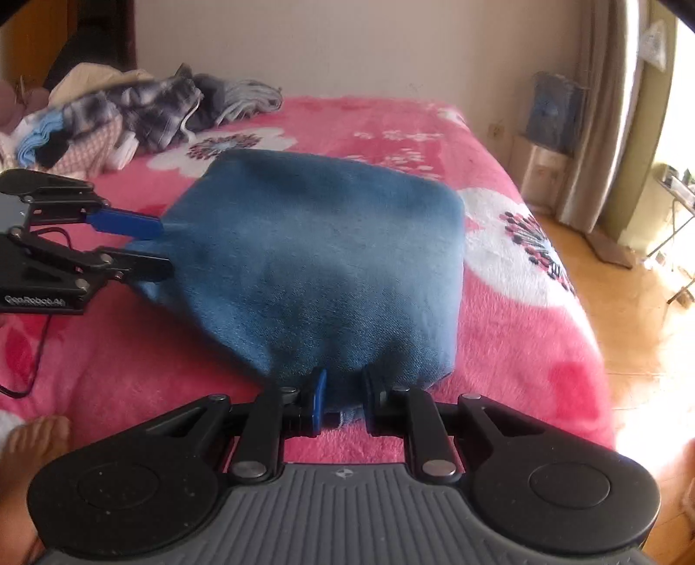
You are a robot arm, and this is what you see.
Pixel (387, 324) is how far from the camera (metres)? ~0.17 m.
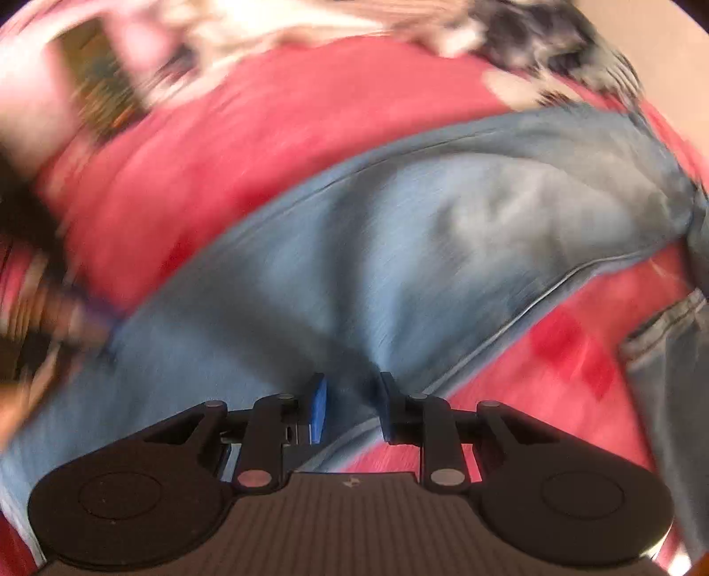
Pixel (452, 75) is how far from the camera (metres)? ~0.25 m.
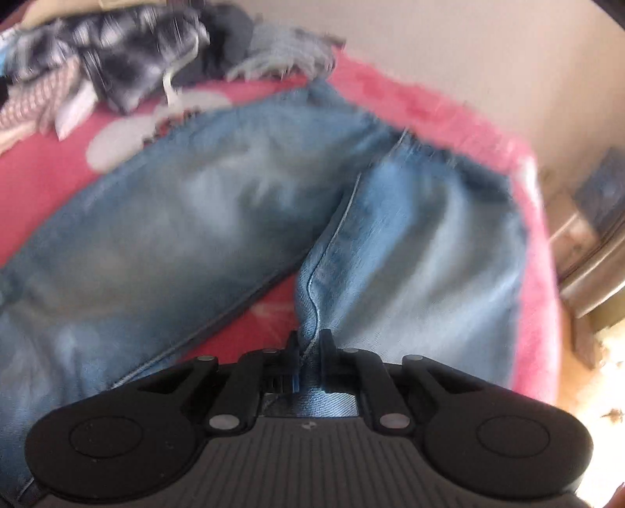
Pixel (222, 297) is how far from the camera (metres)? ~0.20 m.
